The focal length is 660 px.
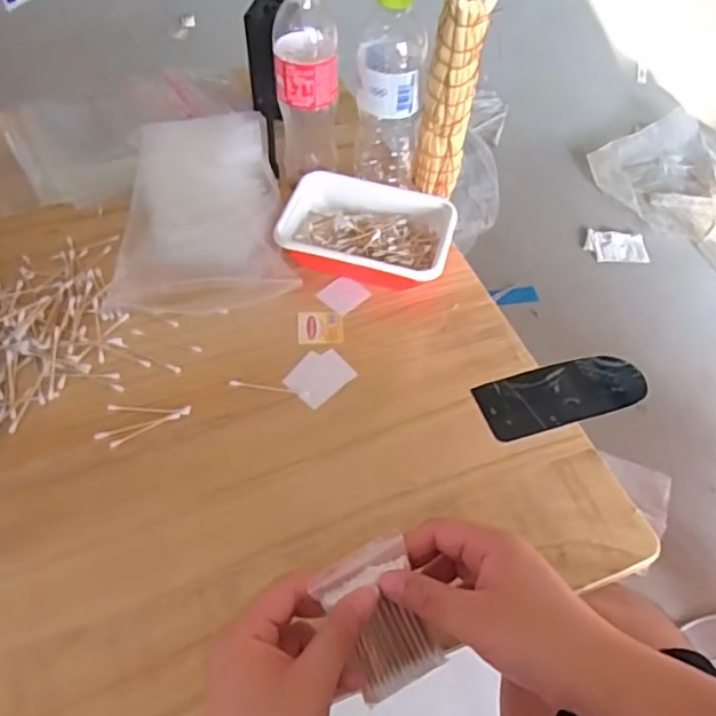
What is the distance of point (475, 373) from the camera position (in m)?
0.60

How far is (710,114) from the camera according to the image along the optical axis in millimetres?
1618

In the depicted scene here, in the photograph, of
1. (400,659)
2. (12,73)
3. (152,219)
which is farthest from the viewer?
(12,73)

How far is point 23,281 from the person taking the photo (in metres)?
0.64

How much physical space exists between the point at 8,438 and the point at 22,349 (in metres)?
0.09

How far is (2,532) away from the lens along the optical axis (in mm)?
495

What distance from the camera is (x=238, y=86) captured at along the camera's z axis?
31.61 inches

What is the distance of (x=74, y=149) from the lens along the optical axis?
74.3cm

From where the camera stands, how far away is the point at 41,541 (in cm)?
49.3

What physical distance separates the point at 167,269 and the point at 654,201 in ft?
3.81

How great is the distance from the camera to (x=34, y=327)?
23.73 inches

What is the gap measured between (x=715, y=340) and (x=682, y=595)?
502 mm

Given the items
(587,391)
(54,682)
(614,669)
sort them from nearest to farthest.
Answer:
(614,669)
(54,682)
(587,391)

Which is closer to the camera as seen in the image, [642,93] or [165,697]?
[165,697]

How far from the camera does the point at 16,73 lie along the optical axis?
175.9cm

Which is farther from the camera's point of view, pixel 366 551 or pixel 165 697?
pixel 165 697

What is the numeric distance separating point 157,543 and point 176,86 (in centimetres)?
56.2

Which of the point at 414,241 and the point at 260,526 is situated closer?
the point at 260,526

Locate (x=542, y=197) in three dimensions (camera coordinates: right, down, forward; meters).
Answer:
(0.399, -0.347, 1.426)

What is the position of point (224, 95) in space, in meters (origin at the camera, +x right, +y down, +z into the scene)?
(-0.160, -0.316, 0.794)

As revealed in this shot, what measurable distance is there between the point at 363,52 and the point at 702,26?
1.62 m

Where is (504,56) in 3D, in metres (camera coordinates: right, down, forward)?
(0.372, -0.763, 1.672)

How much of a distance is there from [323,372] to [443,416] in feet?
0.38
